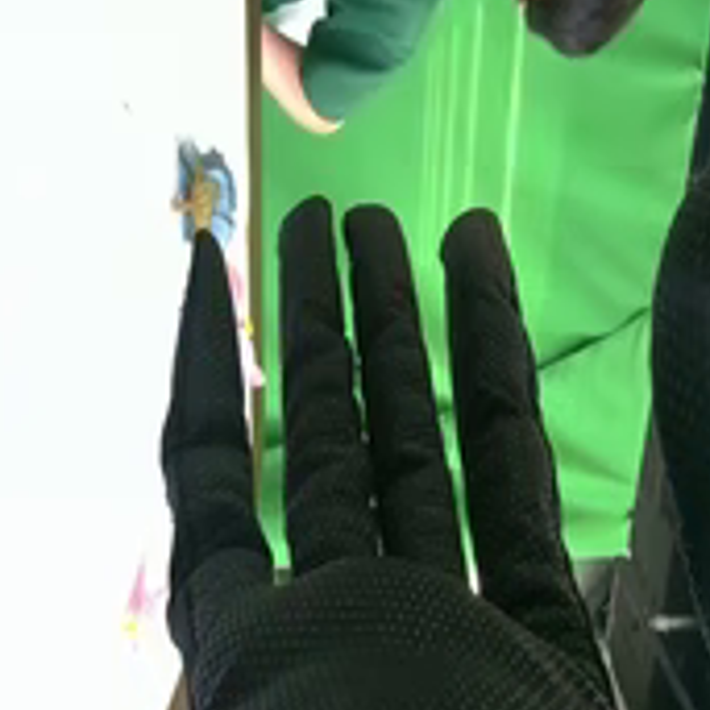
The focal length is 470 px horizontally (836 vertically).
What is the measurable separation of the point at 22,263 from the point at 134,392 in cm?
8.3

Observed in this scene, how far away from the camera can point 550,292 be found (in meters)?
1.30

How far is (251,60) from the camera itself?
434 millimetres

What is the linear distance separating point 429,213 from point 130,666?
1.16 m

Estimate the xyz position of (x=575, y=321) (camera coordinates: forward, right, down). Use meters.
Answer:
(1.304, 0.630, -0.054)

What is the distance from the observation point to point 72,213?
201 millimetres

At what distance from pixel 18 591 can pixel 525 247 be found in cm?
129.5

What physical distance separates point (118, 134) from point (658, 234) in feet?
4.68

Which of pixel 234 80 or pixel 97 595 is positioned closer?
pixel 97 595

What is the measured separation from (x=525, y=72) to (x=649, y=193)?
40.2 centimetres

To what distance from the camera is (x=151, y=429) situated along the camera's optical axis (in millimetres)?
270

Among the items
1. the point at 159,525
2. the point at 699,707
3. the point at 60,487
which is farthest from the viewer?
the point at 699,707

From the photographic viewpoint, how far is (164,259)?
11.04 inches

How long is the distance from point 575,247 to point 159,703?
1277mm

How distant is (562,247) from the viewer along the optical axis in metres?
1.29

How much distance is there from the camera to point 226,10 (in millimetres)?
371

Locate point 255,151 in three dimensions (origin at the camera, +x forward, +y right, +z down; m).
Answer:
(0.463, -0.096, -0.111)

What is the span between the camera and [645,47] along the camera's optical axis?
1222 millimetres

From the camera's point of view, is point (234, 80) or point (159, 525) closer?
point (159, 525)

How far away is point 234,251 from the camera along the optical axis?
0.40 metres

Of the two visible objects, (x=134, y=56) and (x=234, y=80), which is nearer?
(x=134, y=56)

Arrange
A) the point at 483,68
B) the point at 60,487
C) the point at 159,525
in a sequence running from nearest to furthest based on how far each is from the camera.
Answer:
the point at 60,487 < the point at 159,525 < the point at 483,68

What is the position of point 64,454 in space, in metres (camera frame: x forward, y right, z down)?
(0.199, -0.119, 0.023)
